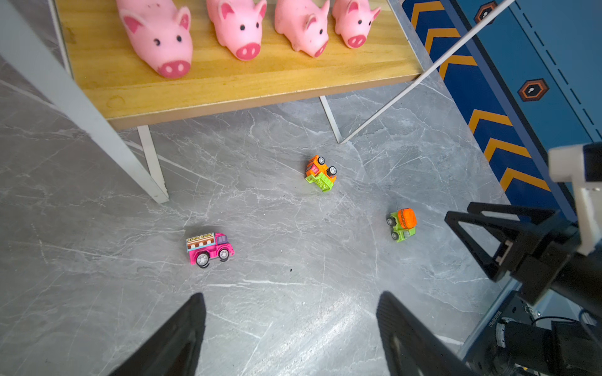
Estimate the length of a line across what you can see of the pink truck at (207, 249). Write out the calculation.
Actual size ≈ 4.4 cm
Edges: (189, 254), (230, 244)
Apparent size = √((230 − 189)² + (254 − 244)²) = 42 px
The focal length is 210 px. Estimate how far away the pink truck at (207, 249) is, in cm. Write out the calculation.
Distance = focal length × actual size ÷ apparent size = 210 × 4.4 ÷ 42 = 22.0 cm
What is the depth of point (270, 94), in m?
0.15
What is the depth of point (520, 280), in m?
0.21
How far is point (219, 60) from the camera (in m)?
0.14
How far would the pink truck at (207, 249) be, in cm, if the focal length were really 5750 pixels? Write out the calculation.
Distance = focal length × actual size ÷ apparent size = 5750 × 4.4 ÷ 42 = 602.4 cm
